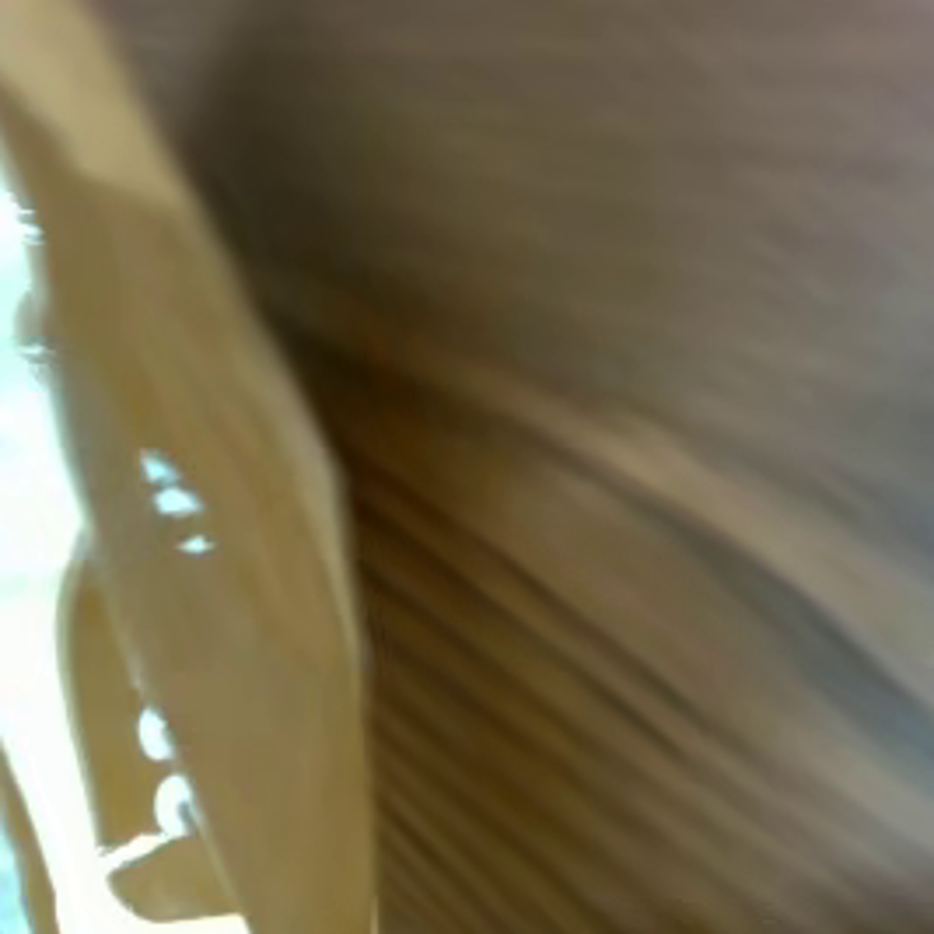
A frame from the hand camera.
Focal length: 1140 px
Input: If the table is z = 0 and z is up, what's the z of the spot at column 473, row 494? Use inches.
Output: Its height is 0.0 inches.
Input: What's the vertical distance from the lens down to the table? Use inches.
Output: The camera is at 4.1 inches.
